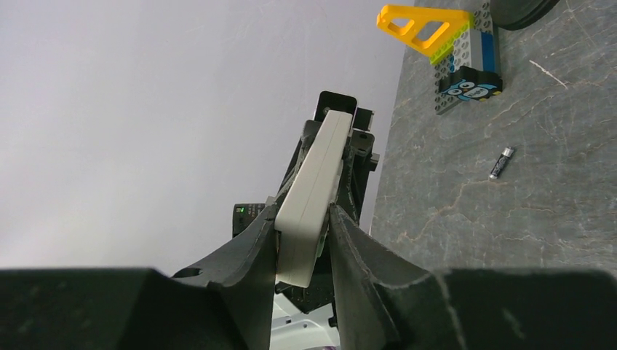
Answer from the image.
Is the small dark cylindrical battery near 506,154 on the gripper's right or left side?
right
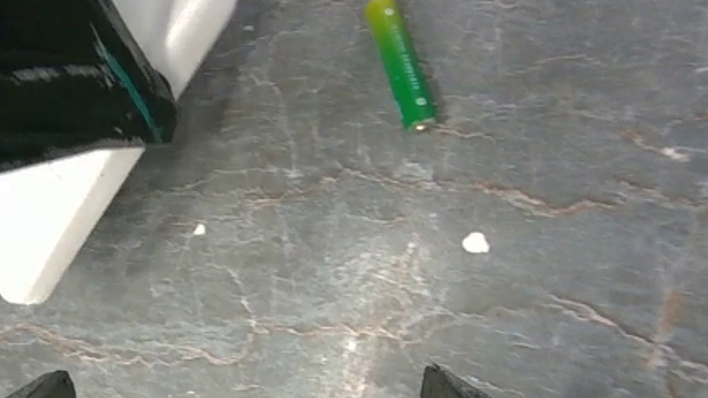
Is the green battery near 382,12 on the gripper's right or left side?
right
